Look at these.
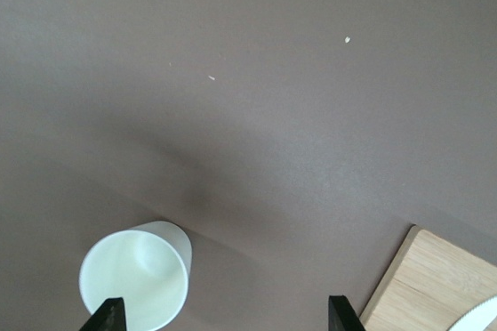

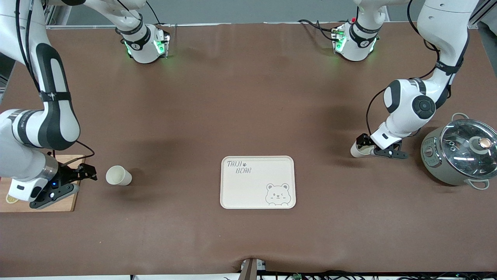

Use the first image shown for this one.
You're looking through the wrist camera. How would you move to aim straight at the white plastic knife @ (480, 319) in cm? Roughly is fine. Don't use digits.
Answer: right by twenty-two centimetres, then down by eight centimetres
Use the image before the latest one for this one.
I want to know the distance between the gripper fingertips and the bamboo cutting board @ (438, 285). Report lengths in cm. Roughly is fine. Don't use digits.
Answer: twenty-three centimetres
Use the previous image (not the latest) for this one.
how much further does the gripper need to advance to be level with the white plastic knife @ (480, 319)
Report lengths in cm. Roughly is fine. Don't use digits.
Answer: thirteen centimetres
